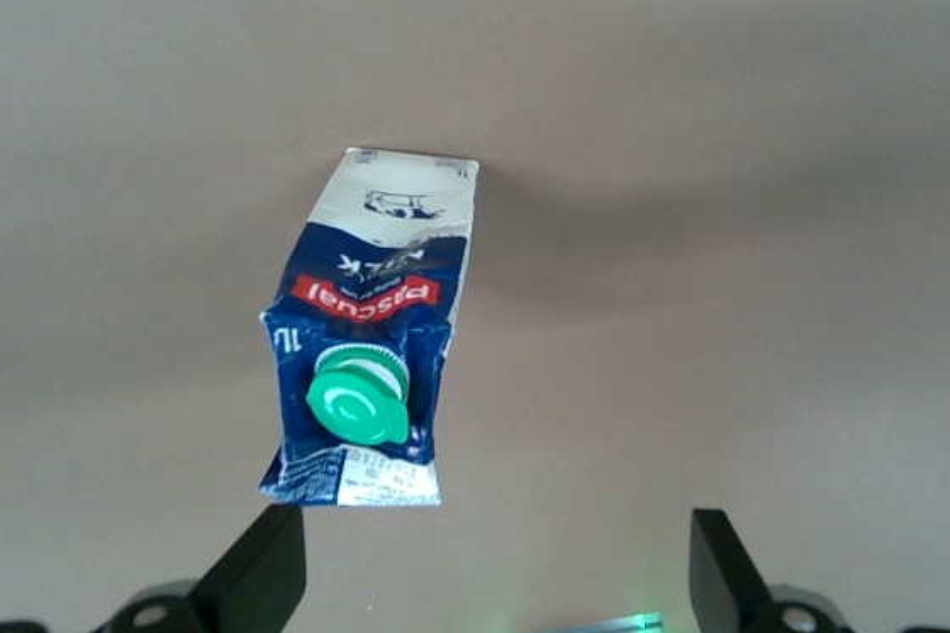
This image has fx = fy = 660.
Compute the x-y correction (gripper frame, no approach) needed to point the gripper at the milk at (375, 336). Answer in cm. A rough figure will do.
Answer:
Move the gripper 5 cm left and 4 cm up.
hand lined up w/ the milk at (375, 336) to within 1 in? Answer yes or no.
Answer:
no
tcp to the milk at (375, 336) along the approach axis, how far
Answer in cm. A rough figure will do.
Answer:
Around 6 cm forward.
